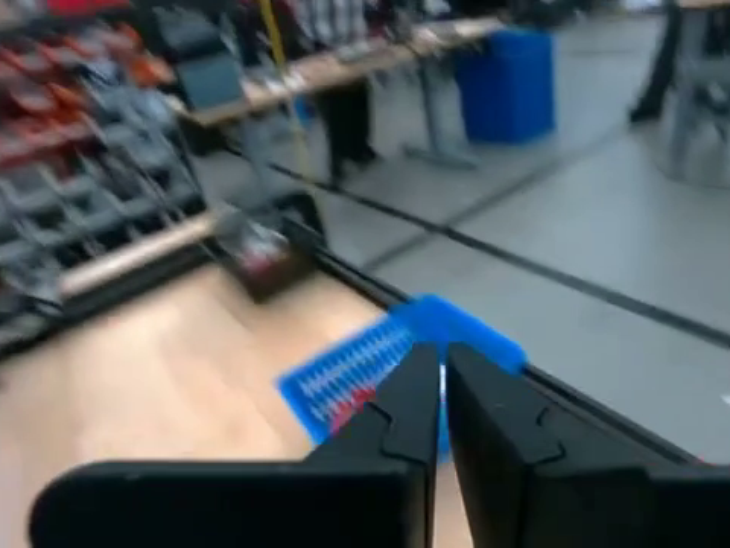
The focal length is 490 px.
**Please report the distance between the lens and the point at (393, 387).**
~8.0 centimetres

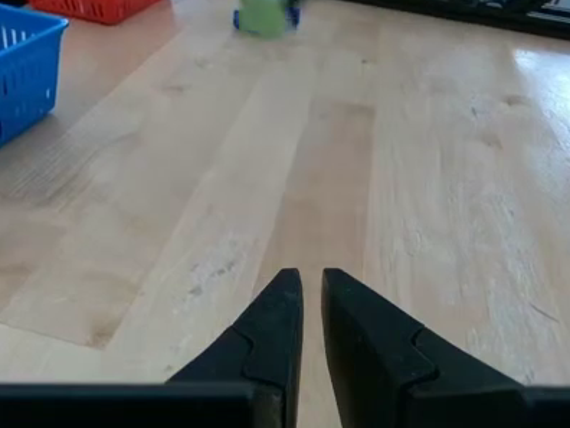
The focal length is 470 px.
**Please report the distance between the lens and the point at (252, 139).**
~30.3 centimetres

